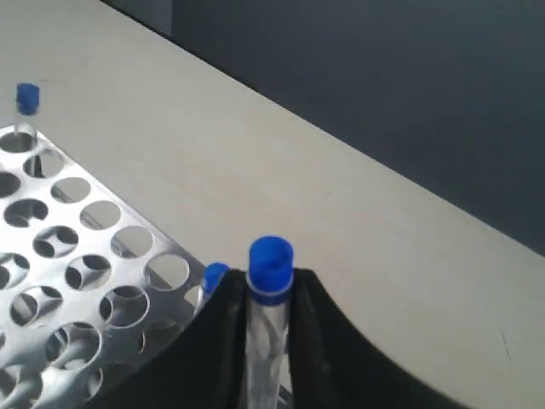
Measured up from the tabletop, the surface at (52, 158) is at 3 inches.
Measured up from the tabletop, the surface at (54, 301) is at 3 inches.
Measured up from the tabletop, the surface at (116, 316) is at 3 inches.
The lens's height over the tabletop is 11 inches.
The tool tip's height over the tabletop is 7 inches.
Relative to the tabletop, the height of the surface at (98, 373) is 3 inches.
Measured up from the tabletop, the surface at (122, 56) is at 0 inches.
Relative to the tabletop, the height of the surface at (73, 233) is 3 inches.
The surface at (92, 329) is 3 inches above the tabletop.
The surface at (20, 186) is 3 inches above the tabletop.
